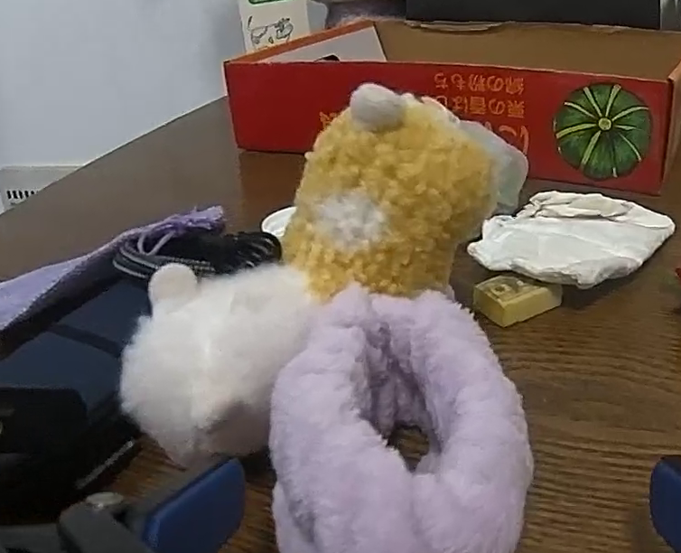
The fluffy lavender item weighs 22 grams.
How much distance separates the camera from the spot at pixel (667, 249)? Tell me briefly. About 11.8 inches from the camera.
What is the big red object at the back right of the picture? It is an open cardboard box with Japanese writing on it.
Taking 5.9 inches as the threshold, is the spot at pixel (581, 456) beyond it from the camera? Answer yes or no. yes
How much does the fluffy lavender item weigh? 22 grams
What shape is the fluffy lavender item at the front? It is a ring shape with a hole in the middle.
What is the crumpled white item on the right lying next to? It is lying next to a small yellow block.
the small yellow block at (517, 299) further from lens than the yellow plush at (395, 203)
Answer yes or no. yes
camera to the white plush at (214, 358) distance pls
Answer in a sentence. It's roughly 6.9 inches from the lens.
